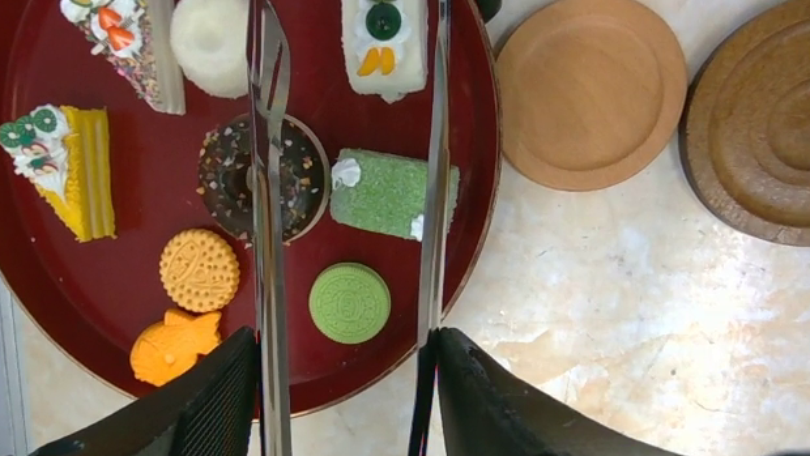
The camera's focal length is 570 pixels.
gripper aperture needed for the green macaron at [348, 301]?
4.4 centimeters
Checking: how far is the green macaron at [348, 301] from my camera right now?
30.6 centimeters
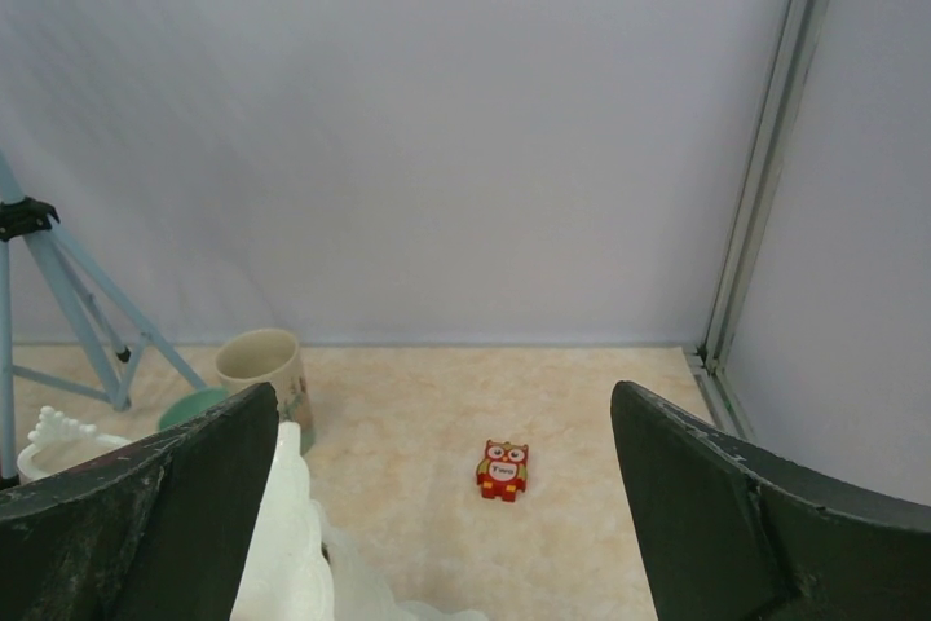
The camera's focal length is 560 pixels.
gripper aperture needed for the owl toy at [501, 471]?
5.4 centimeters
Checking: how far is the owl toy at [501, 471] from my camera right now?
61.2 centimeters
